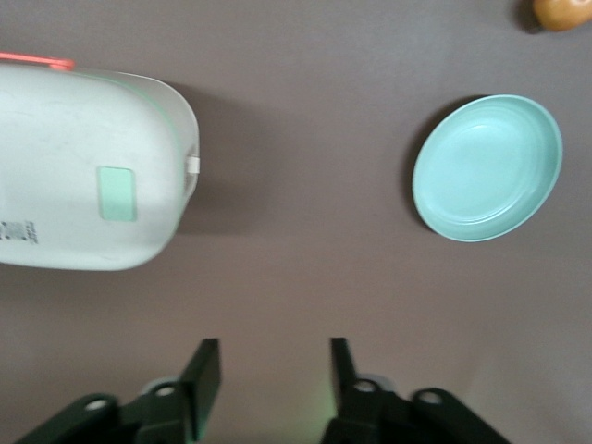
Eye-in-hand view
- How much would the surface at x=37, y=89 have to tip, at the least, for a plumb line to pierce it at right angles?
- 31 degrees
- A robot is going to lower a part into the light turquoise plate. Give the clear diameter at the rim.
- 187 millimeters
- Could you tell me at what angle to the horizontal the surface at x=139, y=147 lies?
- 16 degrees
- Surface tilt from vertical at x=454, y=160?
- 88 degrees
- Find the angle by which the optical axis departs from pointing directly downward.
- 23 degrees
